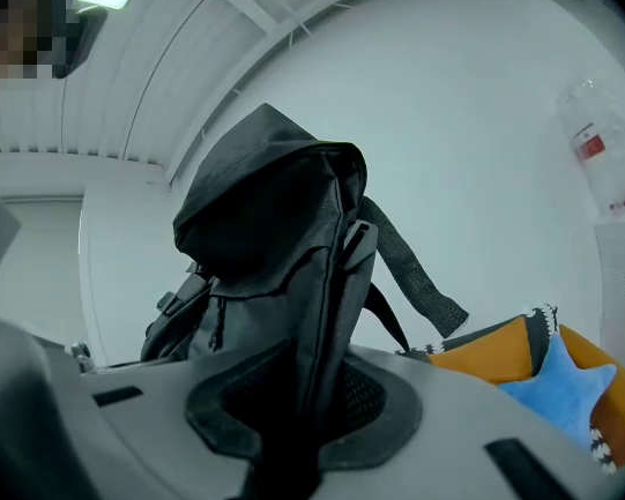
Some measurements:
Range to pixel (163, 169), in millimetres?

1654 millimetres.

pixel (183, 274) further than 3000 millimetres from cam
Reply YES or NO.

NO.

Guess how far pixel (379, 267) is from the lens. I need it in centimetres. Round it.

70 centimetres.

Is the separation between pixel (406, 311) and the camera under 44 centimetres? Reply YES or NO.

NO.

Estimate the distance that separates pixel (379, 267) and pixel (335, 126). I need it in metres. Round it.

0.72 metres.

